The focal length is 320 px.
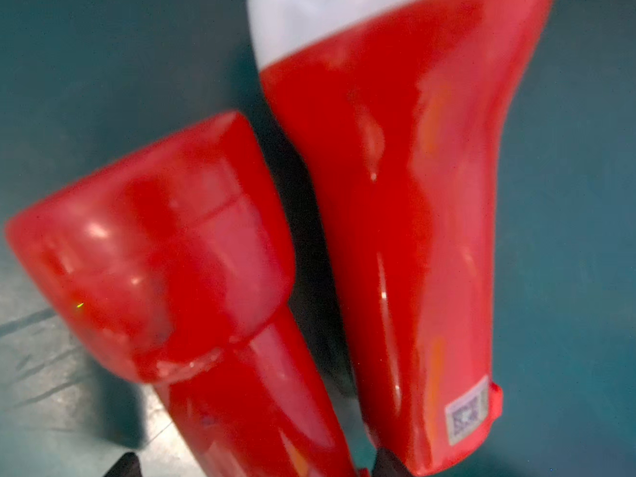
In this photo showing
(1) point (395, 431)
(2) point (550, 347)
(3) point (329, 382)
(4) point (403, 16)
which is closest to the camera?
(4) point (403, 16)

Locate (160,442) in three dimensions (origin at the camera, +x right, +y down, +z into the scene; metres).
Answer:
(-0.049, 0.060, 0.090)

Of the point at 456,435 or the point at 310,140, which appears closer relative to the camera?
the point at 310,140

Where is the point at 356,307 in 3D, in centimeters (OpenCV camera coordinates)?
(0.9, 1.6, 8.2)

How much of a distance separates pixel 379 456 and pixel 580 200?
105 mm

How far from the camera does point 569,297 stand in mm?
140

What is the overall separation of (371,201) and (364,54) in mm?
25

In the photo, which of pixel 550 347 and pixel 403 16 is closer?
pixel 403 16

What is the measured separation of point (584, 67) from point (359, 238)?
9.2 cm

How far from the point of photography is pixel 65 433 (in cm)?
7.9

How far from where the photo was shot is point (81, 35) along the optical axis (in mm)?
65

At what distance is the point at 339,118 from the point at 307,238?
0.037m

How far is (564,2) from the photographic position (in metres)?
0.109

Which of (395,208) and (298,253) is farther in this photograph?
(298,253)

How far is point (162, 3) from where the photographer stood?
7.0 cm

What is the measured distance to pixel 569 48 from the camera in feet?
0.371

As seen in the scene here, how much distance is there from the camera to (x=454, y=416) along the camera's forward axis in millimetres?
88

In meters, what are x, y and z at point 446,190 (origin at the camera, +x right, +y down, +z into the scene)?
(0.024, -0.009, 0.072)

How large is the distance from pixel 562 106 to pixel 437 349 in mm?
84

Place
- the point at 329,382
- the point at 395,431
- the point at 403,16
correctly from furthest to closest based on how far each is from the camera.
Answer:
1. the point at 329,382
2. the point at 395,431
3. the point at 403,16

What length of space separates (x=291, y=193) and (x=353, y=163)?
26 millimetres

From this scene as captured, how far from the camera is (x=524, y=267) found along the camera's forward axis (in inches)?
5.03

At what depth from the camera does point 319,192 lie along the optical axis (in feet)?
0.250
